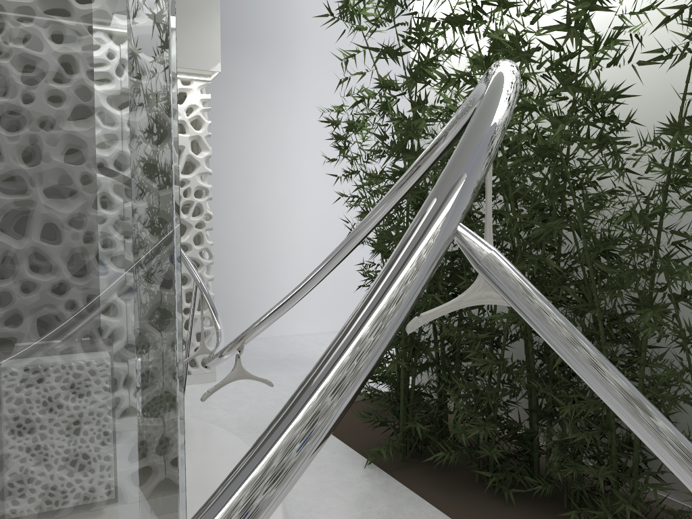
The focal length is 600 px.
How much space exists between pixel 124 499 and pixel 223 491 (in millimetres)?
1020

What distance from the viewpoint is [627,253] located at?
317cm

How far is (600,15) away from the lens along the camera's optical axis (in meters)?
3.84

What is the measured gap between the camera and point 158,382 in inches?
58.2

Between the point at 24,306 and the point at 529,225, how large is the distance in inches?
109

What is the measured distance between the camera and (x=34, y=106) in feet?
4.37

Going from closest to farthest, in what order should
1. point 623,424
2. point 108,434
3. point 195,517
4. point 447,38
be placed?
point 195,517
point 108,434
point 623,424
point 447,38

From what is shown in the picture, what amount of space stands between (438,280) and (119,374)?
9.08 feet

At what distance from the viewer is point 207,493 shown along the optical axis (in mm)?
3269

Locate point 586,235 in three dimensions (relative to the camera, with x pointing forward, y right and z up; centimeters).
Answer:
(356, 143, 14)

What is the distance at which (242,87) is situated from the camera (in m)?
8.61

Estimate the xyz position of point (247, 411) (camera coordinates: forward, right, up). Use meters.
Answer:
(5.26, -0.86, -1.33)

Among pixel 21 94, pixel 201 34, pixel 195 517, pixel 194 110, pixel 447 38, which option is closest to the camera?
pixel 195 517

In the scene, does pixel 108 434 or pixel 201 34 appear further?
pixel 201 34

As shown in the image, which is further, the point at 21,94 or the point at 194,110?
the point at 194,110

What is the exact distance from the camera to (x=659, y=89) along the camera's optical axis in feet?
11.4

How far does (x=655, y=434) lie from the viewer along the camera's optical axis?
69 centimetres

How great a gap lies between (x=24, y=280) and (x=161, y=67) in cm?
59

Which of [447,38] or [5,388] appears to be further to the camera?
[447,38]

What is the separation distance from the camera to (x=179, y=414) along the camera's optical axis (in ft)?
4.93

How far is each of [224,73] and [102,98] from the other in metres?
7.53

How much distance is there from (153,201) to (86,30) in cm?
41

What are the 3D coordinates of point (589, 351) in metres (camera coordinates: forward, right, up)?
(0.72, 0.29, -0.11)
